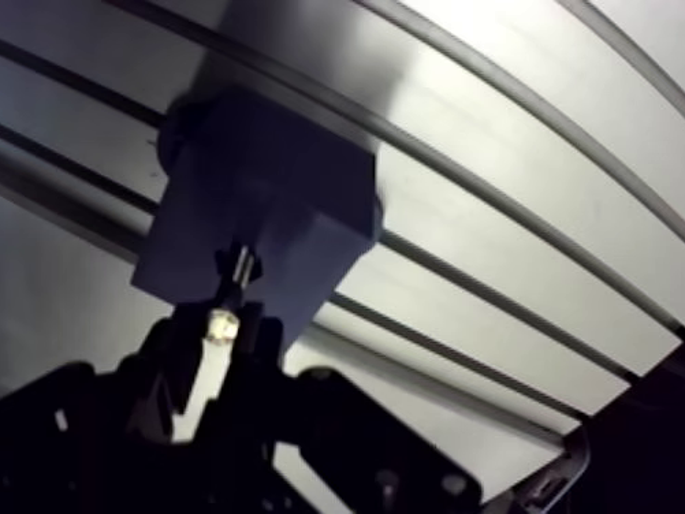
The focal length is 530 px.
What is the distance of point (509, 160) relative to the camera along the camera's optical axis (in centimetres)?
23.7

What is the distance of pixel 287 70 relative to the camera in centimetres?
22.5

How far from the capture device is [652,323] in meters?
0.290

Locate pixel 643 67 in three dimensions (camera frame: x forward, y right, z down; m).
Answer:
(0.208, 0.144, -0.091)

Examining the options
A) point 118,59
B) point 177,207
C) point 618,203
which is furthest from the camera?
point 618,203

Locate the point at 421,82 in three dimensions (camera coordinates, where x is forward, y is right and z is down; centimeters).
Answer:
(22.0, 3.5, -7.6)

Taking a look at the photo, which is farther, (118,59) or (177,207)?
(118,59)

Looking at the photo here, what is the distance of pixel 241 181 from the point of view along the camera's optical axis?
17.7 cm

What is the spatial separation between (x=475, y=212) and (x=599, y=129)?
7.6 centimetres

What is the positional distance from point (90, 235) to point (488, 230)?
0.216m

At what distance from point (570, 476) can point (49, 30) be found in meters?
0.465

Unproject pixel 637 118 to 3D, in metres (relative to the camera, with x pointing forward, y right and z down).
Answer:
(0.217, 0.143, -0.067)

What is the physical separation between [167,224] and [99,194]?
0.355ft

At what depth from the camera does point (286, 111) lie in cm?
22.8

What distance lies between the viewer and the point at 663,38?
0.192 meters

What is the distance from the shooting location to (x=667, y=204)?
0.241m

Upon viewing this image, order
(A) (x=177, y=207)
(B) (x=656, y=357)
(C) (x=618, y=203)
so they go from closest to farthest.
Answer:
(A) (x=177, y=207)
(C) (x=618, y=203)
(B) (x=656, y=357)

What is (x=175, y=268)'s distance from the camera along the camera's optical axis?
200 mm

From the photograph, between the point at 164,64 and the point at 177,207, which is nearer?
the point at 177,207

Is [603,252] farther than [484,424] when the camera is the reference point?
No

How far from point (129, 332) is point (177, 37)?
0.188 meters

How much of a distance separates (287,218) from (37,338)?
25.3 centimetres

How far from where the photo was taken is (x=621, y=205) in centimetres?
24.6
